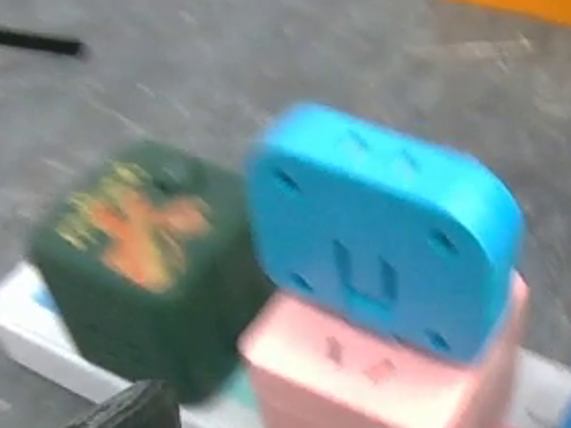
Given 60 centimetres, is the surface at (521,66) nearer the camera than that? Yes
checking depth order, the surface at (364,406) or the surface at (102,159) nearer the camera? The surface at (364,406)
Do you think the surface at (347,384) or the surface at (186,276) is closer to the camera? The surface at (347,384)
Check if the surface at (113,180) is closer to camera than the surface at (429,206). No
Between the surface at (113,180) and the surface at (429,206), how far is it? 13.2 centimetres
